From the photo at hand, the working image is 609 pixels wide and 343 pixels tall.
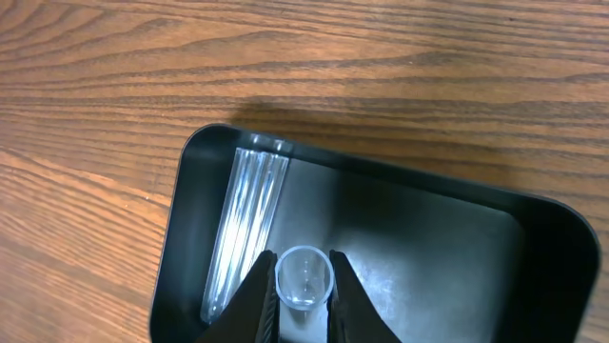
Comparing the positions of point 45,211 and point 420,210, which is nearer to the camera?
point 420,210

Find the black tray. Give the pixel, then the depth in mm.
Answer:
[561,250], 131 mm

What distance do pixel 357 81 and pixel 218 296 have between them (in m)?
0.157

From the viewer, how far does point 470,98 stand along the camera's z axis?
16.5 cm

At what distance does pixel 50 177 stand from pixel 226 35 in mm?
186

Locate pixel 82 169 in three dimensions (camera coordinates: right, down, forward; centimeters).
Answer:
(-17.3, -0.4, 24.2)

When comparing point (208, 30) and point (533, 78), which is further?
point (208, 30)

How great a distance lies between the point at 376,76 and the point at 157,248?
0.186m

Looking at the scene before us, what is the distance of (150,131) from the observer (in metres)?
0.224

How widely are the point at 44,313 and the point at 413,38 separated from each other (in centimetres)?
34.1

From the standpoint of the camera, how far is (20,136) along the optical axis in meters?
0.261

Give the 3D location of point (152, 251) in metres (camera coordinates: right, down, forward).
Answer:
(-0.108, 0.055, 0.222)

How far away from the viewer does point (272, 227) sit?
19.3 centimetres

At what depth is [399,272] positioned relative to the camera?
0.174 meters

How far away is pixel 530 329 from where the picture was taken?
13.9cm

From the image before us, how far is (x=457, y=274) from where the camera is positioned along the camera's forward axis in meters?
0.166

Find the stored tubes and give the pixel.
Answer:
(249, 219)

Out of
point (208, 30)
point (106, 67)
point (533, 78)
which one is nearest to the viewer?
point (533, 78)

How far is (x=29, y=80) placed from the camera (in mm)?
258
